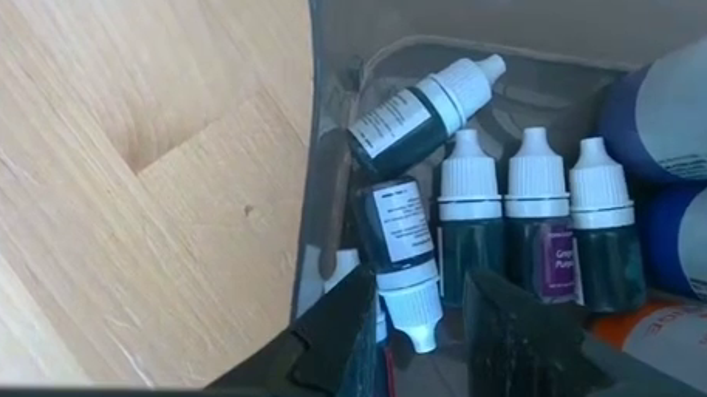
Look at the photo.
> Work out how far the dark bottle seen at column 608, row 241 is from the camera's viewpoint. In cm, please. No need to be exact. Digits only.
13
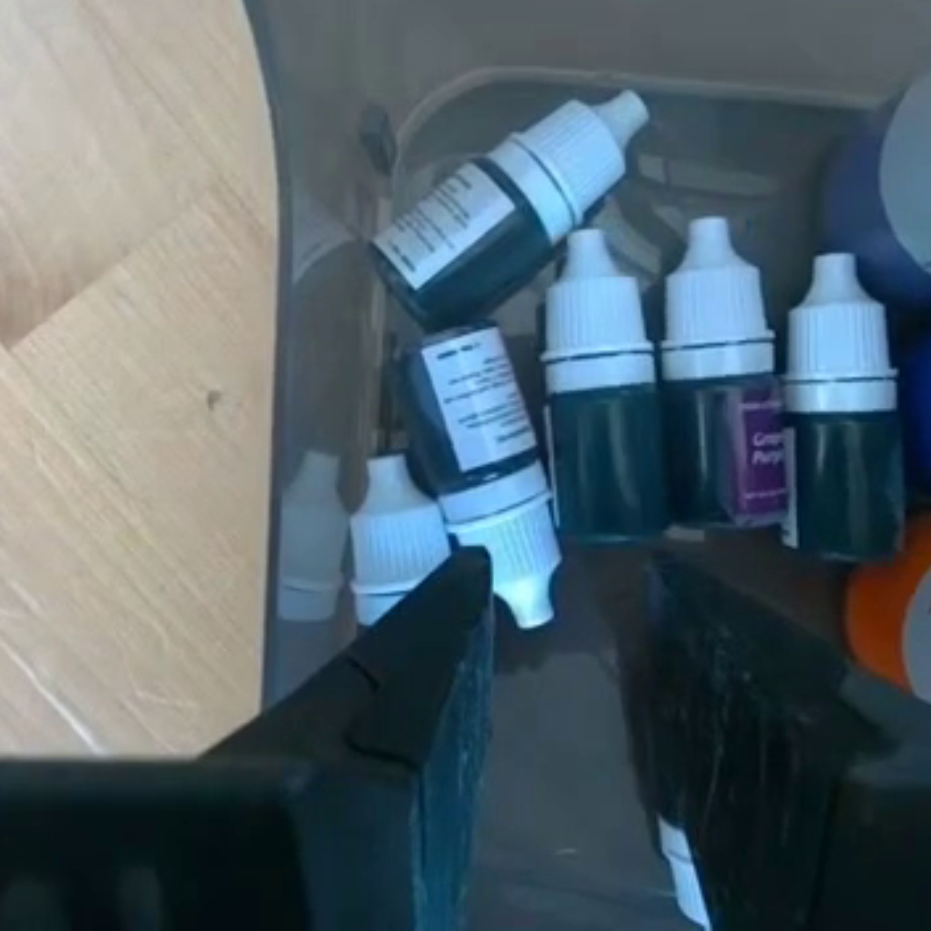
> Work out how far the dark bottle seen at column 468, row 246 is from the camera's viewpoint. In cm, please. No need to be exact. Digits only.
13
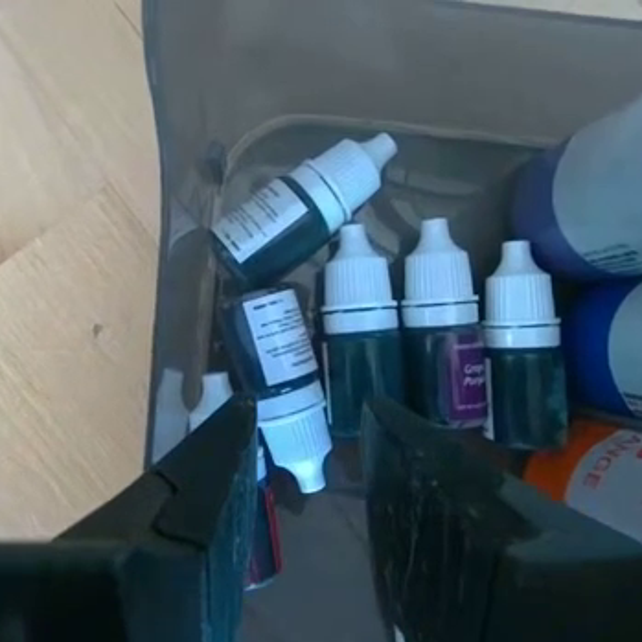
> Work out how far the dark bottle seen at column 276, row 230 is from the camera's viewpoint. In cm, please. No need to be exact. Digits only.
13
